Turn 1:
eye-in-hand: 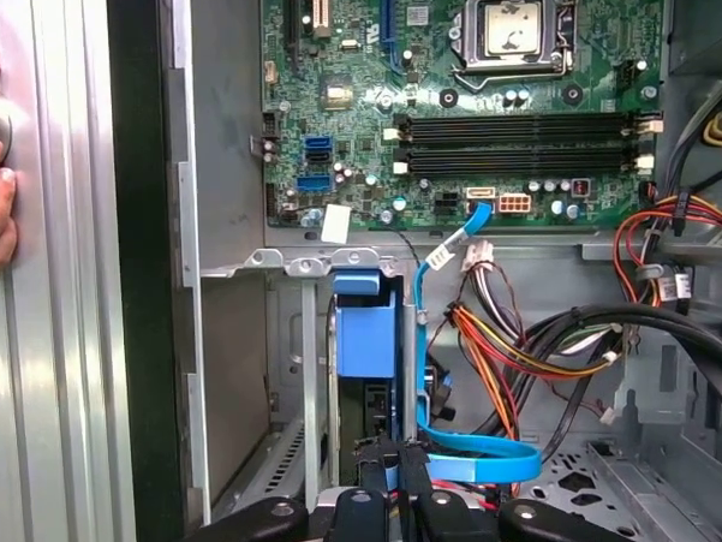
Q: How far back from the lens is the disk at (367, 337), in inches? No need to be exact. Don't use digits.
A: Seven inches
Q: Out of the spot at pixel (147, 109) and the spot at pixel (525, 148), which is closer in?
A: The spot at pixel (147, 109)
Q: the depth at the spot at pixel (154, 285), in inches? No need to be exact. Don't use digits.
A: Seven inches
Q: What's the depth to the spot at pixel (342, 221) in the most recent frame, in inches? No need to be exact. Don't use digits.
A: Ten inches
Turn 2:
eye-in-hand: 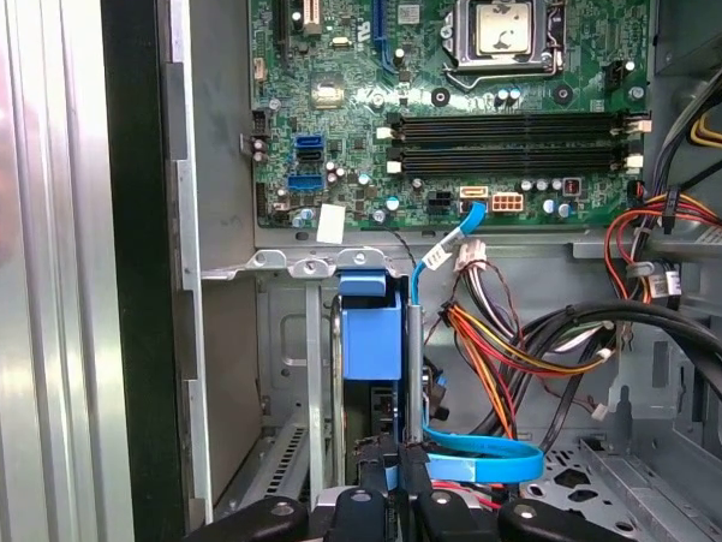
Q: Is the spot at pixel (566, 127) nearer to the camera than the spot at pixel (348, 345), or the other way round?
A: The spot at pixel (348, 345)
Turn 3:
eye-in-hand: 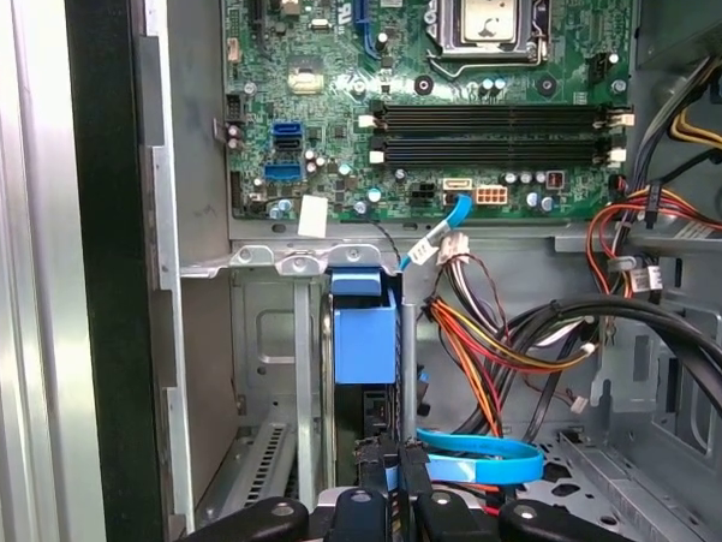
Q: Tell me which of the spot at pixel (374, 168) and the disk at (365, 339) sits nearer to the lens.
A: The disk at (365, 339)
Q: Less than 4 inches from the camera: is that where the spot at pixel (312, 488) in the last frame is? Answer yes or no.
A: No
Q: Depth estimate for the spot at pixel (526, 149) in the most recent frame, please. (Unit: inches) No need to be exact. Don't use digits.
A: Twelve inches
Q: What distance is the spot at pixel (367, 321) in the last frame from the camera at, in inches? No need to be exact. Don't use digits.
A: Six inches
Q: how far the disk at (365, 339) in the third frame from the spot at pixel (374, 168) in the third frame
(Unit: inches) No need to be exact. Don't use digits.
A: Six inches
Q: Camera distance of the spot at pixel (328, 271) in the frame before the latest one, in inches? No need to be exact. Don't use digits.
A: Seven inches
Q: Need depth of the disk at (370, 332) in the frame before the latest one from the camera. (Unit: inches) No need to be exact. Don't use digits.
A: Seven inches
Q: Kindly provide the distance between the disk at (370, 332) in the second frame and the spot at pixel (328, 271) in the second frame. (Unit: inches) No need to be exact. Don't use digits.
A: One inch
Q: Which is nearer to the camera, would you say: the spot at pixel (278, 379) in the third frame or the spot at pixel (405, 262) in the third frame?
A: The spot at pixel (405, 262) in the third frame
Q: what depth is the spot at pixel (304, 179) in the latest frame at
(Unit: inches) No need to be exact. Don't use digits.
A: Twelve inches
